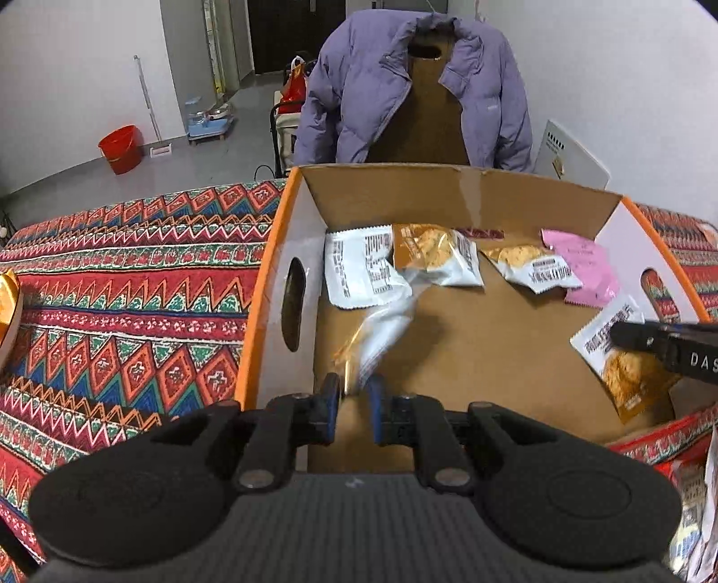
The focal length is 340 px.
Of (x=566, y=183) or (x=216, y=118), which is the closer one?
(x=566, y=183)

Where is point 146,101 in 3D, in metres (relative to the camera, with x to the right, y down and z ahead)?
(-1.527, -1.444, 1.773)

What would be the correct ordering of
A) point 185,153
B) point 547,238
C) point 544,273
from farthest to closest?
point 185,153 > point 547,238 > point 544,273

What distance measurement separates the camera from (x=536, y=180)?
0.831 ft

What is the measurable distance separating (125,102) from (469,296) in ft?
9.024

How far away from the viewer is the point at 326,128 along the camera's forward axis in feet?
3.058

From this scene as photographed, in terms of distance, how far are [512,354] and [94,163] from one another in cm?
330.1

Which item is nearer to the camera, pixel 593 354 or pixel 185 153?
pixel 593 354

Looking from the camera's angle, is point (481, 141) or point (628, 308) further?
point (481, 141)

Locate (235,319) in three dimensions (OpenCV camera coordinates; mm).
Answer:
(-90, 16, 238)

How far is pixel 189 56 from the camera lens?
73.03 inches

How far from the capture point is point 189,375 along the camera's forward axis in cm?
20.8

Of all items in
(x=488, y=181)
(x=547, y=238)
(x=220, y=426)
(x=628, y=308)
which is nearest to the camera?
(x=220, y=426)

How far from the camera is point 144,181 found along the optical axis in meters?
1.838

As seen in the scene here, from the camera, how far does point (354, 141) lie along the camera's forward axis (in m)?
0.889

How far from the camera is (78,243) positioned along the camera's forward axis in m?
0.300

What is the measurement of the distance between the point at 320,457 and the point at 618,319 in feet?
0.744

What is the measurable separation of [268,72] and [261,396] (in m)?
4.629

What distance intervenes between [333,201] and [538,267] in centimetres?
17.8

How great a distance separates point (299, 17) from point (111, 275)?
4361 millimetres

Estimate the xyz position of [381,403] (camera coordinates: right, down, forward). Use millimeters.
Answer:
(8, 33, 103)

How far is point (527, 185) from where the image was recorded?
0.258m

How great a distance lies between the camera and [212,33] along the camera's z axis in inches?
84.56
